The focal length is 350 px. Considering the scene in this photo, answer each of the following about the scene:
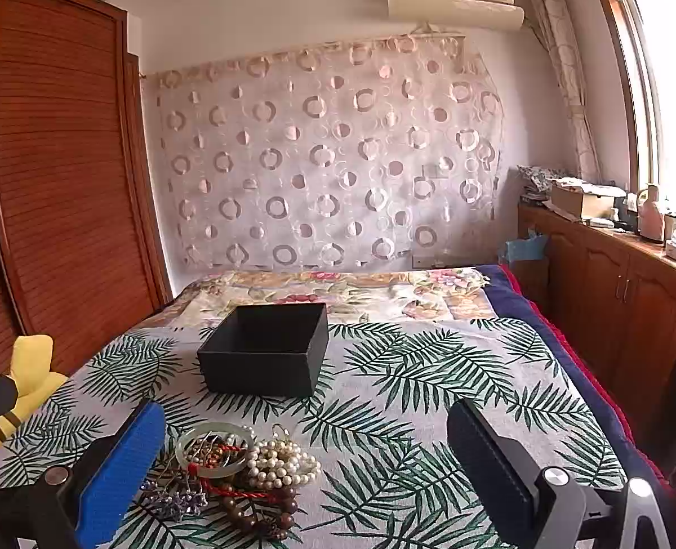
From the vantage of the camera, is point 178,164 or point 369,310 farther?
point 178,164

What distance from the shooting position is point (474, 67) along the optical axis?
5.968 ft

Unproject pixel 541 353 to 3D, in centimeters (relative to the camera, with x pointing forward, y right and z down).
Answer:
(37.8, 26.0, 9.3)

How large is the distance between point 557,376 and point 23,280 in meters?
1.201

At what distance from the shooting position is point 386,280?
1.496 meters

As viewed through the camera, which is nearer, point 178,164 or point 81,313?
point 81,313

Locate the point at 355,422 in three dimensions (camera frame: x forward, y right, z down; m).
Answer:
(0.311, 0.018, 0.141)

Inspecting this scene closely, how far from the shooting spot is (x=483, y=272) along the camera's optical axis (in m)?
1.469

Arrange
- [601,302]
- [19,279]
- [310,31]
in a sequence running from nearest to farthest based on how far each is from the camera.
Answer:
[19,279]
[601,302]
[310,31]

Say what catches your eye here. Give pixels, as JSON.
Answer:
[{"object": "pearl string", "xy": [282, 464]}]

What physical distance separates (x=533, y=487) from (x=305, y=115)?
2227 millimetres

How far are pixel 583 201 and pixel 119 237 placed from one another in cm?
207.5

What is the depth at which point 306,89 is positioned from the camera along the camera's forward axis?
1.958 m

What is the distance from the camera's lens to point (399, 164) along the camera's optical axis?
2076 mm

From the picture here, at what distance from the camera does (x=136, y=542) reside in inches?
6.81

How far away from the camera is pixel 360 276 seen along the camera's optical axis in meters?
1.575

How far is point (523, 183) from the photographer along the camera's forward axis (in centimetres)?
202.5

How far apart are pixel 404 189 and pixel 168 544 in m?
2.154
